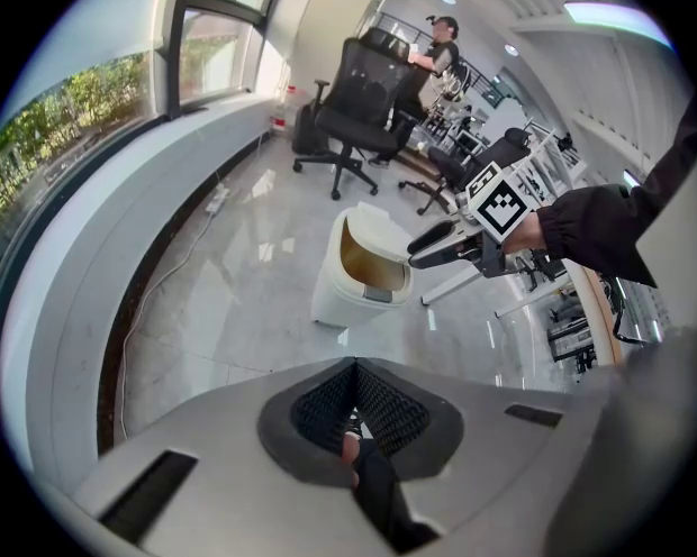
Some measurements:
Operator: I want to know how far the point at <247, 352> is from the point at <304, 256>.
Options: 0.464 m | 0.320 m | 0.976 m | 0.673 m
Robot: 0.464 m
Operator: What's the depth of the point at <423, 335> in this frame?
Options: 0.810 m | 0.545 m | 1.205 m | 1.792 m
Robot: 0.810 m
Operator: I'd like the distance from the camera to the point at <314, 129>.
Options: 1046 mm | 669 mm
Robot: 1046 mm
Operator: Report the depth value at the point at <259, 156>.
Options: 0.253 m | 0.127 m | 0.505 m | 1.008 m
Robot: 1.008 m
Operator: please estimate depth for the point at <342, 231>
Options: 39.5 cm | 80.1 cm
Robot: 39.5 cm
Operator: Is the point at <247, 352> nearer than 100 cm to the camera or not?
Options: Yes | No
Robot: Yes
